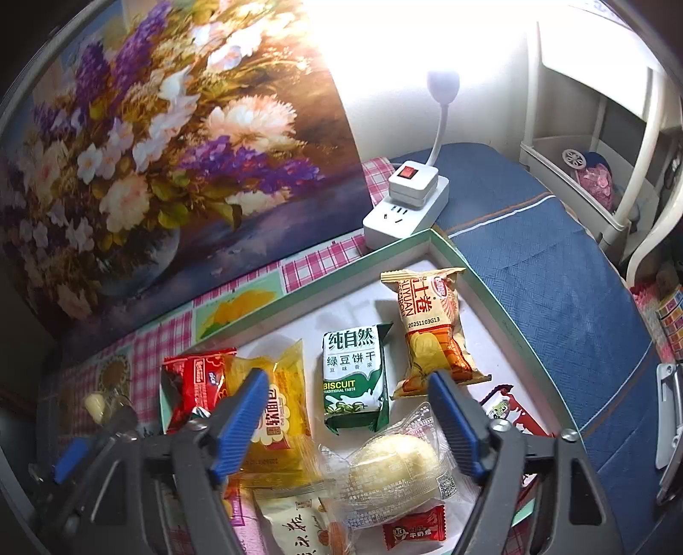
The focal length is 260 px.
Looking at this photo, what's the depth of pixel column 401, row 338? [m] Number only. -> 0.202
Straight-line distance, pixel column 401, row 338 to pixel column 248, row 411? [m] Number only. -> 0.143
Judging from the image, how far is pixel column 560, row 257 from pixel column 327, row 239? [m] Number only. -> 0.253
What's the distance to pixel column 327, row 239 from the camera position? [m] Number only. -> 0.274
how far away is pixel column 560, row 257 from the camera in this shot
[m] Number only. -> 0.202
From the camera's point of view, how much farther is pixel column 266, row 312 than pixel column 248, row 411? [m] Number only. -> 0.132
